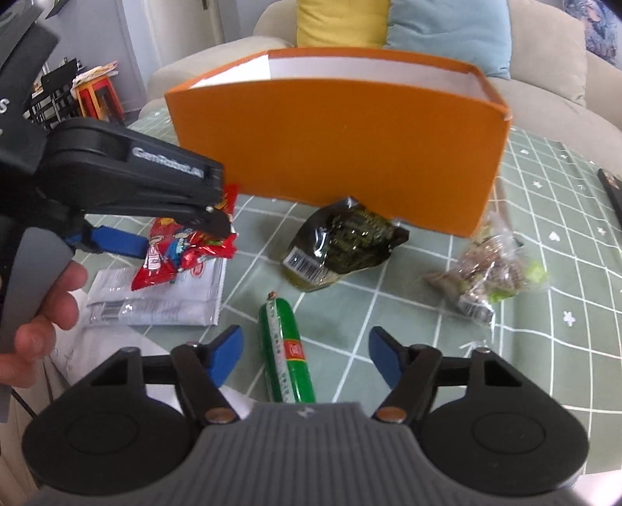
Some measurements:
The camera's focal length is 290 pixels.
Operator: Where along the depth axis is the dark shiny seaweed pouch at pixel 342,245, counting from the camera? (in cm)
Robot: About 20.1 cm.
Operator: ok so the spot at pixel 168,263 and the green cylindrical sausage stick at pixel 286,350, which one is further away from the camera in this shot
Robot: It's the spot at pixel 168,263.
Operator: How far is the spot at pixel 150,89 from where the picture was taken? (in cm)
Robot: Estimated at 75.4 cm.
